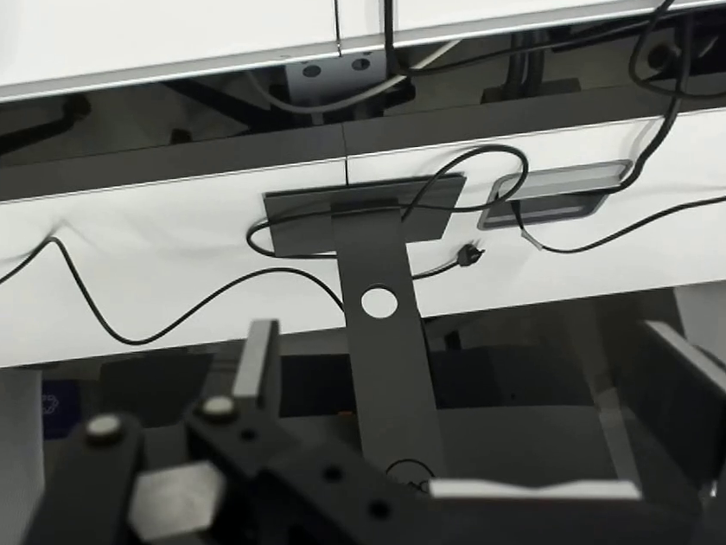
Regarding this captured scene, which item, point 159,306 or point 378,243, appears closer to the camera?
point 378,243

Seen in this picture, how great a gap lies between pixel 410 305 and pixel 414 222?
0.481ft

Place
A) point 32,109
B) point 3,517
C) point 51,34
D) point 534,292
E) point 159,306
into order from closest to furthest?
point 51,34, point 32,109, point 159,306, point 534,292, point 3,517

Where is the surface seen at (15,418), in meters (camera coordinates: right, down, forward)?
(-0.809, 0.339, 1.438)

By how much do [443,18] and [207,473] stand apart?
453mm

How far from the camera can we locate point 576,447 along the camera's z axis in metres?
0.743

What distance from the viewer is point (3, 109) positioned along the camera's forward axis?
0.525 meters

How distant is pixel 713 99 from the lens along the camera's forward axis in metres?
0.655

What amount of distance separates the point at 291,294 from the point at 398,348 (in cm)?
40.7

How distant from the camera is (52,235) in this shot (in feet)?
2.356

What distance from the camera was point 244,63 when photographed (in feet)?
1.620

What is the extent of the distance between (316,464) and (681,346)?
0.096m

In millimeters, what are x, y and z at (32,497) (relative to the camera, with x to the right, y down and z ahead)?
(-763, 520, 1430)

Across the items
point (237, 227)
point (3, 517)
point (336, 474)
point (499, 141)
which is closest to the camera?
point (336, 474)

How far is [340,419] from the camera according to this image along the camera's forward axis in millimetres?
689

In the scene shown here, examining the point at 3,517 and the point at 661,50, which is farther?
the point at 3,517

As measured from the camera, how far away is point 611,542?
89 millimetres

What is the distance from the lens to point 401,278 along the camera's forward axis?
67.9 cm

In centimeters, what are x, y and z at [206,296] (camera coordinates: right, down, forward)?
(-24.5, 3.7, 97.8)

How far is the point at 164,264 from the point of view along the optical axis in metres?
0.842

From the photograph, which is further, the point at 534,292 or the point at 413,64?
the point at 534,292

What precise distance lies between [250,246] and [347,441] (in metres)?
0.280

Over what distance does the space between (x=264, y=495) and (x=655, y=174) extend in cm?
78.2
